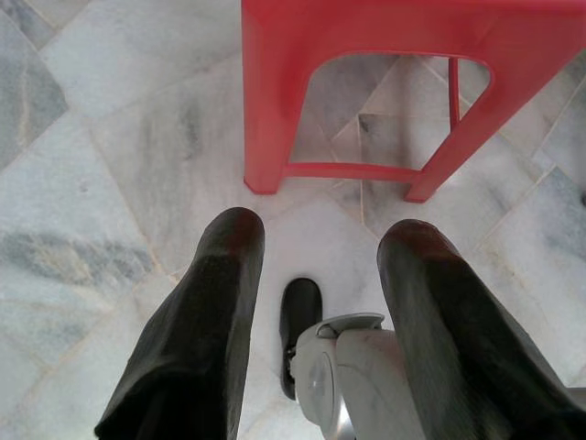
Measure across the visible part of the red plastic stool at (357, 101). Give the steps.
True size ≈ 26.6 cm
Edge pixels: (244, 101), (526, 101)
Apparent size = 526 − 244 = 282 px
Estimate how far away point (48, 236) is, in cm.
65.5
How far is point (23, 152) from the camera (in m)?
0.678
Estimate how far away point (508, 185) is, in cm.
69.6
